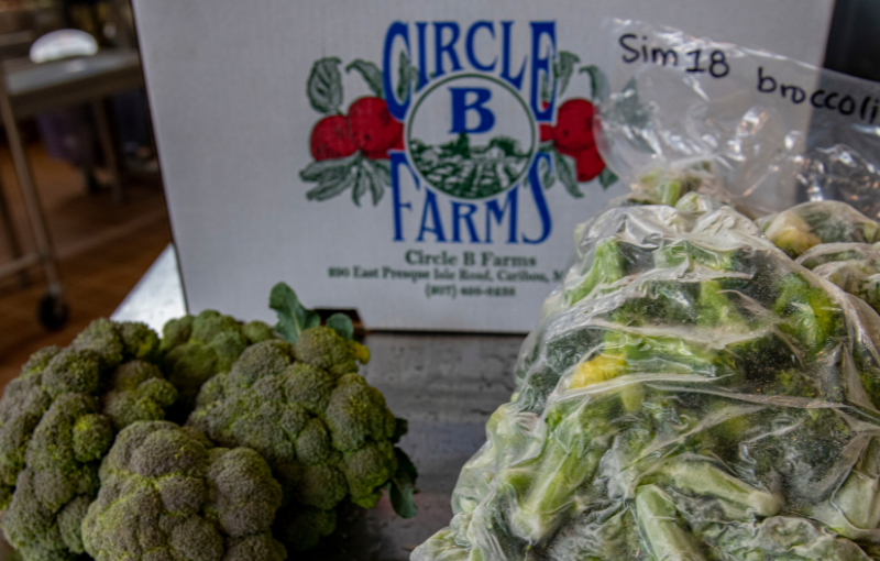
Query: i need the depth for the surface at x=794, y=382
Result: 18.6 in
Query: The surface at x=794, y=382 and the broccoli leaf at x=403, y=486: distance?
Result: 10.7 in
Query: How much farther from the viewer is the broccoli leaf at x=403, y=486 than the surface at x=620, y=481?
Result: 5.9 in
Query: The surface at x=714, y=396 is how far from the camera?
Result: 18.6 in
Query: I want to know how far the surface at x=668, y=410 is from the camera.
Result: 18.6 in
